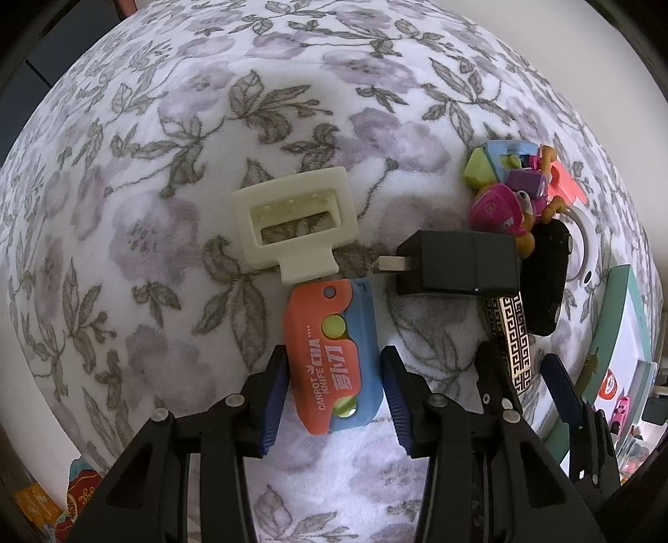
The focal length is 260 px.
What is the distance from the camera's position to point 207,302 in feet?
0.398

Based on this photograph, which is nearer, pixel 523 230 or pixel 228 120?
pixel 523 230

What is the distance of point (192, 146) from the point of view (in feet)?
0.414

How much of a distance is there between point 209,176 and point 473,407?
21.0cm

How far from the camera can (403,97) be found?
141 mm

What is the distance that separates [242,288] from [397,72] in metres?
0.195

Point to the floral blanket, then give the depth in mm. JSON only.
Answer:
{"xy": [167, 167], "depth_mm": 124}

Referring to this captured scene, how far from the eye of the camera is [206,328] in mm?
120

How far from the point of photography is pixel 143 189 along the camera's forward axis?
0.122m

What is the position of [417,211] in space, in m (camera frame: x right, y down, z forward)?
(0.047, -0.042, 0.134)

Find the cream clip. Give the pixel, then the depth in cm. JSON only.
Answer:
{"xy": [292, 217], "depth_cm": 12.0}

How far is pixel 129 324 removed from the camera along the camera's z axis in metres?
0.115

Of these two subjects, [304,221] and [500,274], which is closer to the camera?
[500,274]

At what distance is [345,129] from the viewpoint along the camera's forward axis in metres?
0.135

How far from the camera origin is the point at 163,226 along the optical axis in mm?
122

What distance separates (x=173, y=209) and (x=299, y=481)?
0.570ft

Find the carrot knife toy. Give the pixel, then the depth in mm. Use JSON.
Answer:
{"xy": [330, 355], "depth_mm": 104}

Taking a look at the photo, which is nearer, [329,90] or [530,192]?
[530,192]

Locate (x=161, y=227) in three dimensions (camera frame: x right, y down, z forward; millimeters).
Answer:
(-99, -34, 121)

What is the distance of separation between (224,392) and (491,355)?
145 mm
